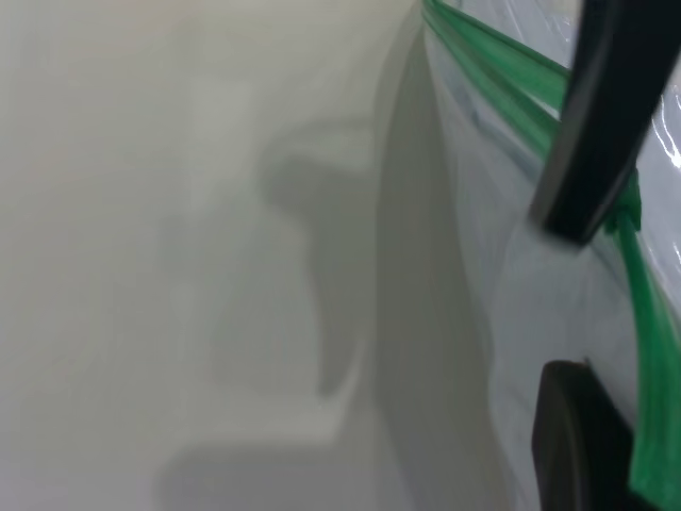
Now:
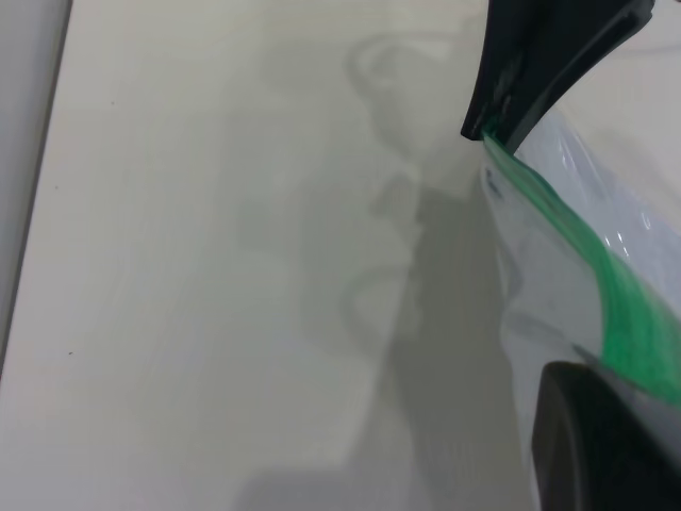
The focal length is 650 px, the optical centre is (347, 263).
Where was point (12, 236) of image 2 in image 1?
out of view
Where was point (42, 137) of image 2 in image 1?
out of view
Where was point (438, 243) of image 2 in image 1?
[341, 246]
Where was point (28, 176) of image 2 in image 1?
out of view
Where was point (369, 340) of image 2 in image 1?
[253, 370]
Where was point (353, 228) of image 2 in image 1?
[236, 228]
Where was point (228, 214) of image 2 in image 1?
[71, 209]
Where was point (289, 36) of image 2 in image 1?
out of view
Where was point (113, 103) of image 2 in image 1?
out of view
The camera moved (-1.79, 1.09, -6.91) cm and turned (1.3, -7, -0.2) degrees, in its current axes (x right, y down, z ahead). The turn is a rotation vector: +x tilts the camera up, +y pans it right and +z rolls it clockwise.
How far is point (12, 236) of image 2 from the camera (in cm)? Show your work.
In image 1: out of view, so can't triangulate
Estimated depth: about 37.1 cm
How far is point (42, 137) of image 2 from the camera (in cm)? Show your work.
In image 1: out of view, so can't triangulate
Estimated depth: about 39.8 cm
